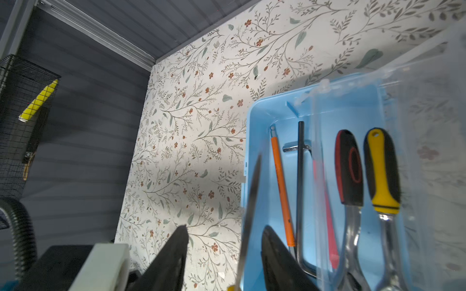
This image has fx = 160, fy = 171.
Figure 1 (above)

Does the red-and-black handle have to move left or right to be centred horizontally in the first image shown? Left.
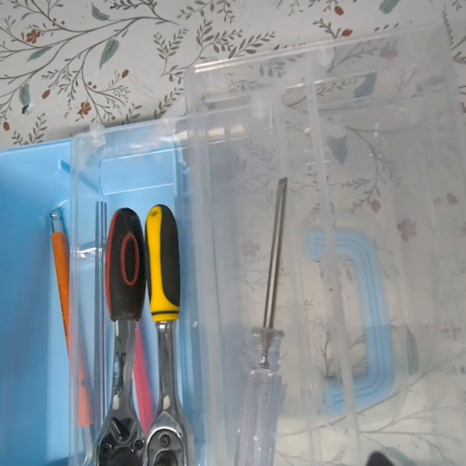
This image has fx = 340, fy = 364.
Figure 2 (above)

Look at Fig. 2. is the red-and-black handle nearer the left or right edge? Left.
